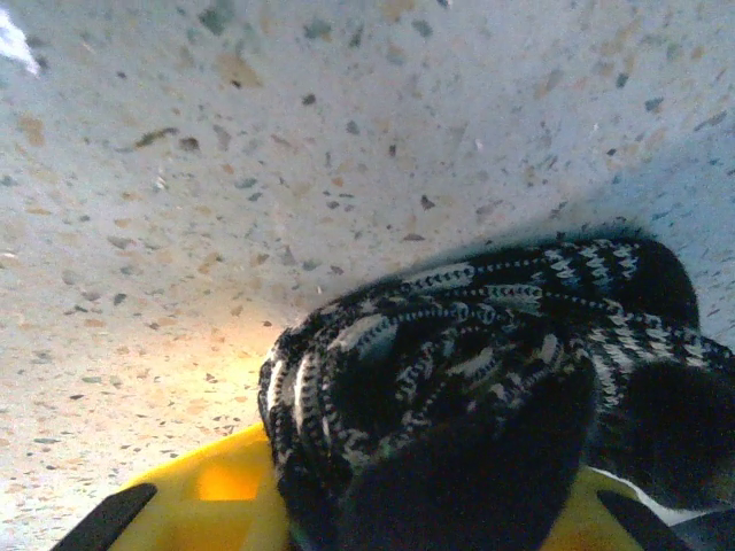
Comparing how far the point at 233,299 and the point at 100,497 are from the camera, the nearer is the point at 233,299.
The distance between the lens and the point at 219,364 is 9.2 centimeters.
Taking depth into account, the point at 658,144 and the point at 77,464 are 14.3 centimeters apart.
